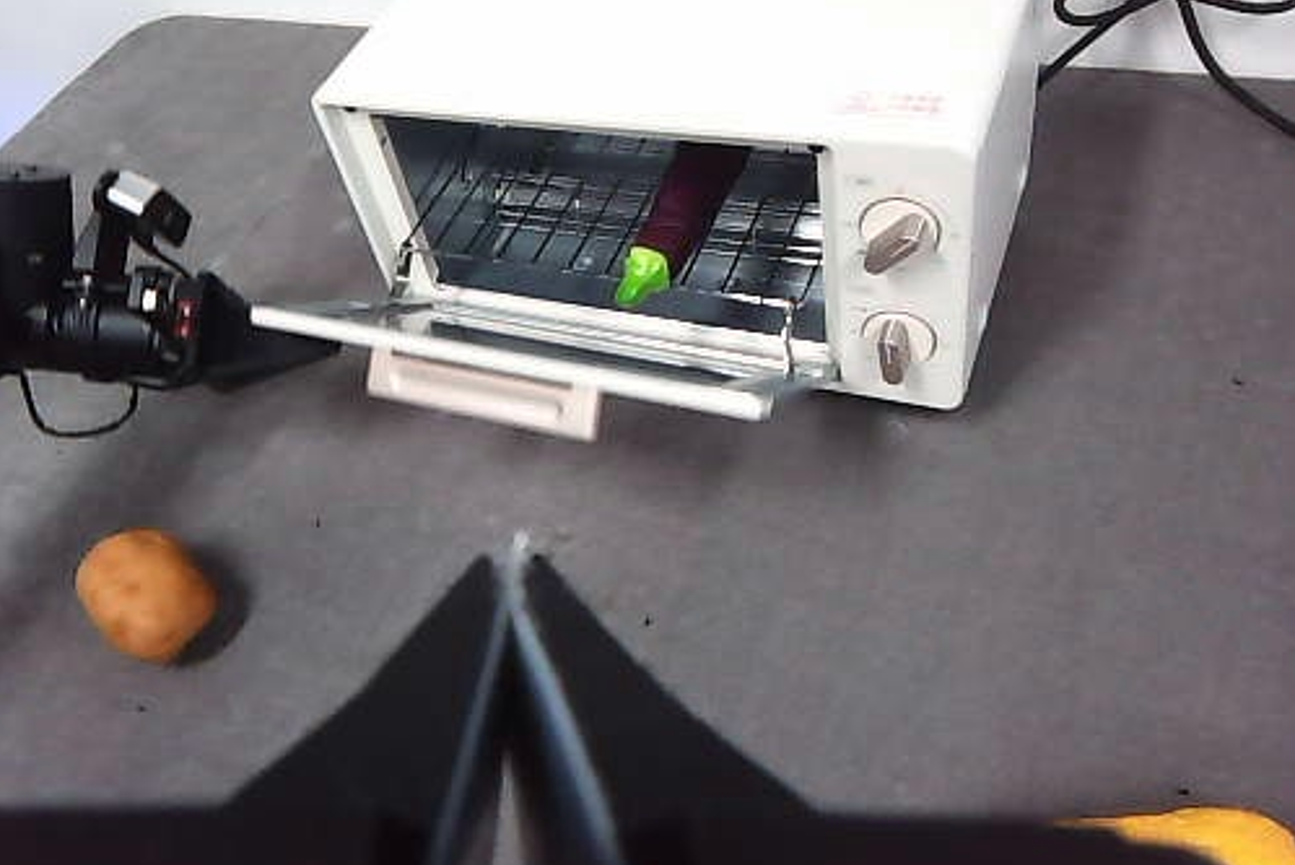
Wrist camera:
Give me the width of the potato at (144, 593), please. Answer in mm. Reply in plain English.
Maybe 77 millimetres.
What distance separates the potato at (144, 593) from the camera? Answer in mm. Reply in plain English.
Roughly 631 millimetres from the viewpoint.
